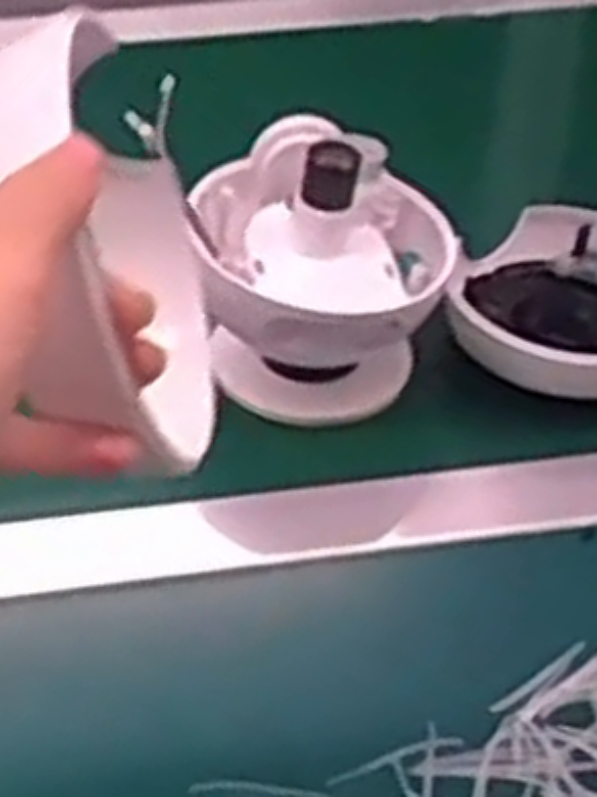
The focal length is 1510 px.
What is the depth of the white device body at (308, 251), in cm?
67.0
